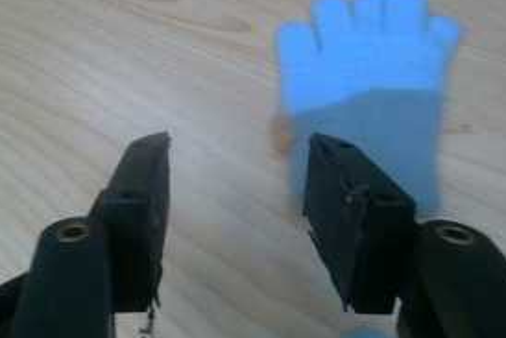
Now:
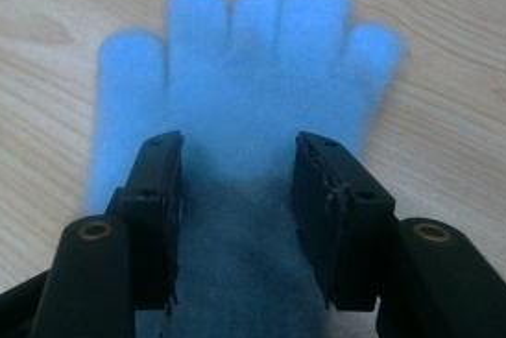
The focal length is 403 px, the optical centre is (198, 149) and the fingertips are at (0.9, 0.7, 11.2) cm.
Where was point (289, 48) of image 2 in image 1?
[392, 27]
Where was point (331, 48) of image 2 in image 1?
[416, 25]
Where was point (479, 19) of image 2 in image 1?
out of view
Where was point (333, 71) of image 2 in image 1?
[421, 37]
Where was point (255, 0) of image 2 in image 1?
[366, 3]
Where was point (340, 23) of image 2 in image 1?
[422, 13]
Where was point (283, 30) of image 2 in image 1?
[387, 18]
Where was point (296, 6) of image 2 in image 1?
[393, 5]
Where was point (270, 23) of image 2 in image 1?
[378, 14]
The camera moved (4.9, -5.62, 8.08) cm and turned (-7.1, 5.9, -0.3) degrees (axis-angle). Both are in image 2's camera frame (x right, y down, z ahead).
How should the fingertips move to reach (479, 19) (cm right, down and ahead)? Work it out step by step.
Match in image 1: out of view, so can't triangulate
Estimated depth ≈ 13.6 cm
Right of the camera = (x - centre x) · depth / focal length = (479 - 198) · 13.6 / 403 = 9.5 cm
Down from the camera = (y - centre y) · depth / focal length = (19 - 149) · 13.6 / 403 = -4.4 cm
From the fingertips = (right, down, depth) - fingertips = (9.5, -4.4, 13.6) - (0.9, 0.7, 11.2) = (8.6, -5.1, 2.4) cm
If I closed now, would that point be between the fingertips? no
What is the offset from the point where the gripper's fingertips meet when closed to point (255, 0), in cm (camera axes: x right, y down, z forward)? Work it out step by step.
Match in image 1: (366, 3)
Lens distortion: small
Corrected for the turn = (366, 3) rotated by (7.1, -5.9, 0.3) degrees = (328, -49)
Shift in x = 328 - 255 = 73 px
Pixels from centre = 328 - 198 = 130 px
Depth = (focal length · move right - pixels from centre · move ahead) / shift = (403 · 4.9 - 130 · 8.08) / 73 = (1974.7 - 1050.4) / 73 = 924.3 / 73 = 12.7 cm
Right of the camera = (x - centre x) · depth / focal length = (255 - 198) · 12.7 / 403 = 1.8 cm
Down from the camera = (y - centre y) · depth / focal length = (0 - 149) · 12.7 / 403 = -4.7 cm
From the fingertips = (right, down, depth) - fingertips = (1.8, -4.7, 12.7) - (0.9, 0.7, 11.2) = (0.9, -5.4, 1.5) cm
If I closed now, would that point be between the fingertips? no
